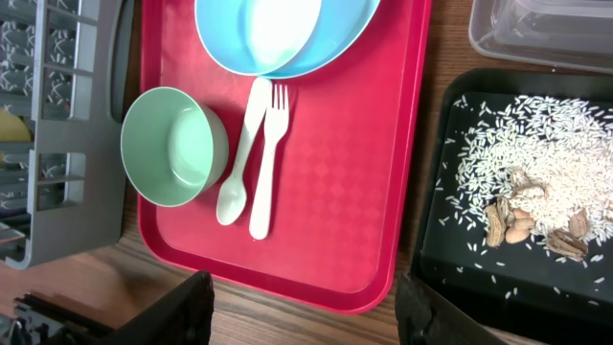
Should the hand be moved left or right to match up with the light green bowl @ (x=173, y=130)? left
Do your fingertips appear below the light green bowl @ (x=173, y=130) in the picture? yep
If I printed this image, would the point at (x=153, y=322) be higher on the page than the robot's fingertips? nope
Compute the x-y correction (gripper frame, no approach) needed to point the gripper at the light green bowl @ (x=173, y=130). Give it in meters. 0.151 left, 0.034 down
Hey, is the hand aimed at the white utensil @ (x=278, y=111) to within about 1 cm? nope
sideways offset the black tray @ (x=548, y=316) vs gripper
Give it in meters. 0.194 right
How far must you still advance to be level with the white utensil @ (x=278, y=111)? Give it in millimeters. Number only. 230
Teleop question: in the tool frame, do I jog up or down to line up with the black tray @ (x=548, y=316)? down
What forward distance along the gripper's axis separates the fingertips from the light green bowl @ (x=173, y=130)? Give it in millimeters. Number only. 271
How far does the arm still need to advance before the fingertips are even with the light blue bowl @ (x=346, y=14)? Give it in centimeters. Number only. 23.2
